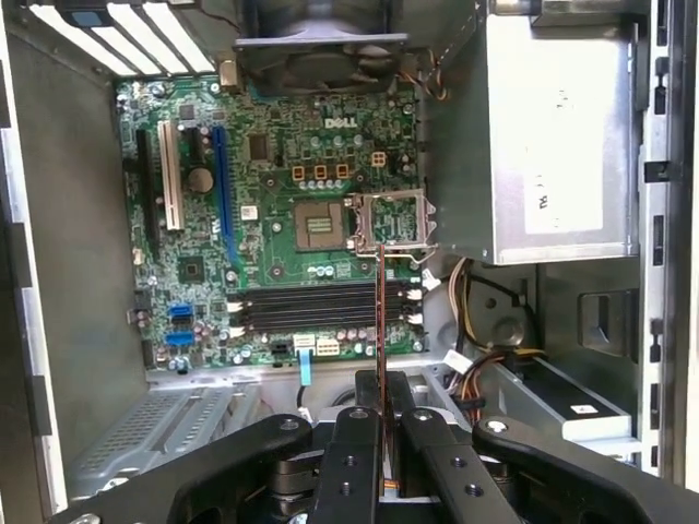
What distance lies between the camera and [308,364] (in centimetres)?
36.2

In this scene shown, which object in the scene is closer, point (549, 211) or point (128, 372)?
point (549, 211)

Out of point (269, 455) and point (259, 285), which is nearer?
point (269, 455)

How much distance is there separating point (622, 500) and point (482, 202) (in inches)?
7.34

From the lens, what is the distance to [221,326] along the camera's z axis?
1.223 feet

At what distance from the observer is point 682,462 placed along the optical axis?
23.4cm

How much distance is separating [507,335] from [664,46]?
25.3cm

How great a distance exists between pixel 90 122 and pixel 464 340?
13.78 inches

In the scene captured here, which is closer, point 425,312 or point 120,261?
point 120,261

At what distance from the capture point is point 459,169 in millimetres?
283

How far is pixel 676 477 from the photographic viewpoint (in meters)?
0.236

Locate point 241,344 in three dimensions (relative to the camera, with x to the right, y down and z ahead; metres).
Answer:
(-0.094, 0.067, 0.375)

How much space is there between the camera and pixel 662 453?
0.239 m

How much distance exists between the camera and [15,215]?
0.680 ft

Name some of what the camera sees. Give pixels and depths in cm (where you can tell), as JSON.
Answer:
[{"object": "processor socket", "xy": [389, 217], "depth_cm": 37.0}, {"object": "power supply", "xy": [557, 143], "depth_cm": 22.8}, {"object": "ram", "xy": [379, 310]}]

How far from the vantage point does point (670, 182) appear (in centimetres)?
22.3

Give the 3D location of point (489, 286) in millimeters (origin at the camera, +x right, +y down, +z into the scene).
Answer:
(126, 18, 391)

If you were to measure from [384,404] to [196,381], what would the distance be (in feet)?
0.947
